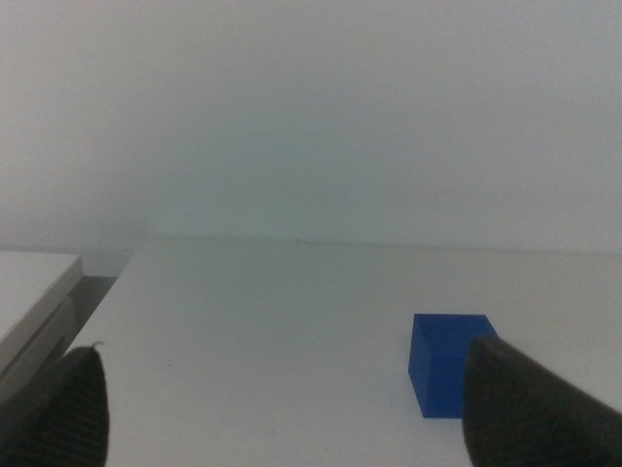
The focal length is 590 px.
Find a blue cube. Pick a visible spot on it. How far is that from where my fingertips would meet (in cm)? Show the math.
Where the fingertips would meet: pixel (285, 386), depth ≈ 11.9 cm
Blue cube: pixel (445, 332), depth ≈ 40.2 cm
Ahead = object depth - fingertip depth = 40.2 - 11.9 = 28.3 cm
Right of the fingertips ≈ 11.9 cm
Down from the fingertips ≈ 3.6 cm
Straight-line distance = √(ahead² + right² + down²) = √(28.3² + 11.9² + 3.6²) = 30.9 cm
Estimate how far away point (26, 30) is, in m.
0.585
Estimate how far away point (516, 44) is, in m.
0.554
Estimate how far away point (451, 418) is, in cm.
39.4
